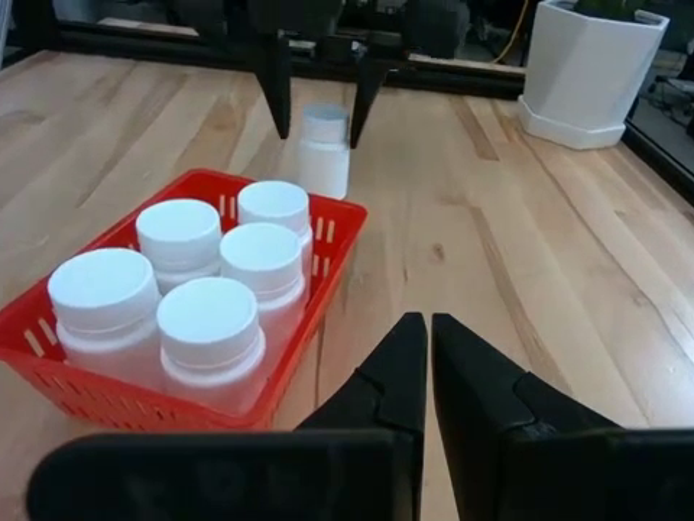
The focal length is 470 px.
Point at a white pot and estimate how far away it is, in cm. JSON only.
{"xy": [590, 55], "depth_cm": 48.5}
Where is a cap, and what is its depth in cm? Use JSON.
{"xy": [101, 287], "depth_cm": 17.8}
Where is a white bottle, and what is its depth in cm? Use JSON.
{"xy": [208, 311], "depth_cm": 17.6}
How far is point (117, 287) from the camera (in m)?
0.18
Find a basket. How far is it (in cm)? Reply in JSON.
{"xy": [15, 339], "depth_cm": 18.0}
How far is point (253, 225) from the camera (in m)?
0.22
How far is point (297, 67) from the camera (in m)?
0.62
